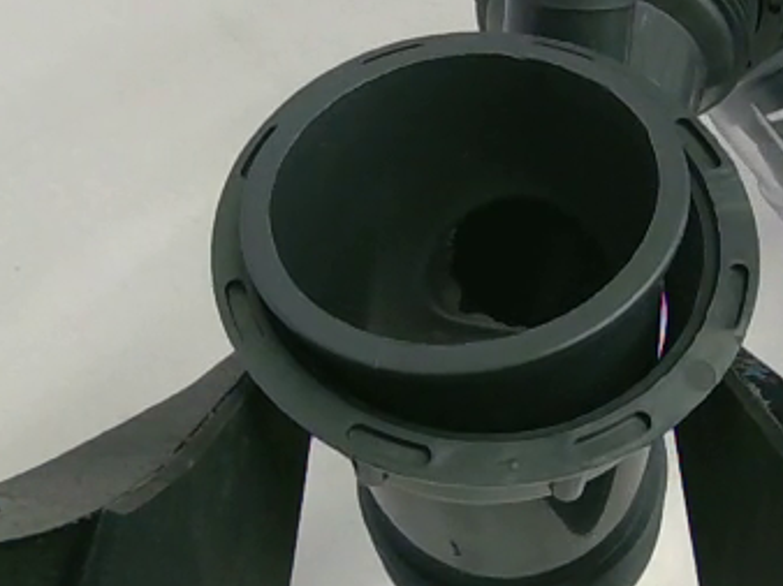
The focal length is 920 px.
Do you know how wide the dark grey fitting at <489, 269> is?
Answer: The physical width of the dark grey fitting at <489, 269> comes out to 0.061 meters.
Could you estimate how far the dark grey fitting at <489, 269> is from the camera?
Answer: The distance between the lens and the dark grey fitting at <489, 269> is 0.154 meters.
